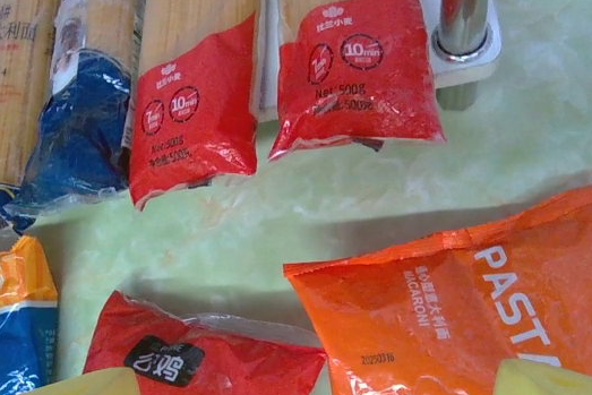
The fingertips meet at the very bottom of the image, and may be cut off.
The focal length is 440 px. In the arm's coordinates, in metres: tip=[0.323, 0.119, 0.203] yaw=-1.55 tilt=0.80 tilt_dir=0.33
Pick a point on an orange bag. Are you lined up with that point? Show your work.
Orange bag: pixel (417, 319)
Spot straight below the gripper: (396, 367)
Error right in the image ~ 0.011 m
Error up in the image ~ 0.022 m
Image right, in the arm's axes = (cos(yaw), sin(yaw)) = (cos(-1.55), sin(-1.55)) = (0.021, -1.000)
Image up, in the arm's axes = (-sin(yaw), cos(yaw)) = (1.000, 0.021)
Move = error right * image right + error up * image up = 0.011 * (0.021, -1.000) + 0.022 * (1.000, 0.021) = (0.022, -0.011) m
Goal = tip + move = (0.323, 0.119) + (0.022, -0.011) = (0.345, 0.108) m
Distance to move = sqrt(0.022**2 + (-0.011)**2) = 0.025 m
Lined up (within 0.02 m)? 0.025 >= 0.02, so no
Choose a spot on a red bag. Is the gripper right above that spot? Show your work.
Red bag: pixel (226, 393)
Spot straight below the gripper: (396, 367)
Error right in the image ~ -0.092 m
Error up in the image ~ -0.013 m
Image right, in the arm's axes = (cos(yaw), sin(yaw)) = (cos(-1.55), sin(-1.55)) = (0.021, -1.000)
Image up, in the arm's axes = (-sin(yaw), cos(yaw)) = (1.000, 0.021)
Move = error right * image right + error up * image up = -0.092 * (0.021, -1.000) + (-0.013) * (1.000, 0.021) = (-0.015, 0.092) m
Goal = tip + move = (0.323, 0.119) + (-0.015, 0.092) = (0.308, 0.211) m
Distance to move = sqrt((-0.015)**2 + 0.092**2) = 0.093 m
Lined up (within 0.02 m)? 0.093 >= 0.02, so no
